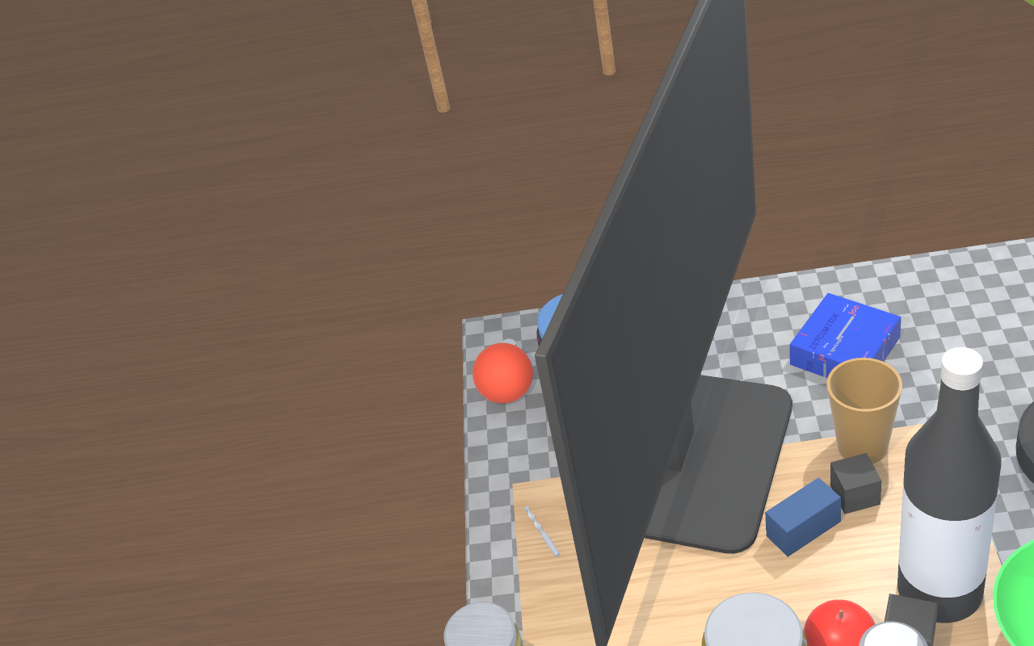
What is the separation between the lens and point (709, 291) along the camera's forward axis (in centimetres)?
135.5

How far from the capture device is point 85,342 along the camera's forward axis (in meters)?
2.66

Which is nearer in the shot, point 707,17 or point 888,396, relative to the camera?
point 707,17

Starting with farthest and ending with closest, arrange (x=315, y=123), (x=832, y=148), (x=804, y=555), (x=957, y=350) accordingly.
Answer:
(x=315, y=123), (x=832, y=148), (x=804, y=555), (x=957, y=350)

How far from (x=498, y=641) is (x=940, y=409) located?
40.1cm

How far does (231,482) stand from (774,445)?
121.9 centimetres

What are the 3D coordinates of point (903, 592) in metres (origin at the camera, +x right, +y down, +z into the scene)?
(0.351, 0.245, 1.235)

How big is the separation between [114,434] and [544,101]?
1182mm

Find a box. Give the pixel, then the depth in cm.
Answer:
(843,335), 145.3 cm

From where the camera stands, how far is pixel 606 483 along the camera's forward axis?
1090 millimetres

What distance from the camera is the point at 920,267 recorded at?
1555 millimetres

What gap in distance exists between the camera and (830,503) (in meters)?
1.29

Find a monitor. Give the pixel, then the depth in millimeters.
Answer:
(662,333), 1200 millimeters

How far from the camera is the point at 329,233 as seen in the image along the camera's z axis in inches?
109.72

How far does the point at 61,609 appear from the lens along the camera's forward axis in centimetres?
219.5

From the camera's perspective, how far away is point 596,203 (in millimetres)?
2722

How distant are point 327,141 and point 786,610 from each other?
210.4 centimetres

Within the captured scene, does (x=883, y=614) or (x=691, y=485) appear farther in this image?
(x=691, y=485)

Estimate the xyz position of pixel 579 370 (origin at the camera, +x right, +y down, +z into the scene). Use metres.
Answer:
(0.045, 0.034, 0.984)
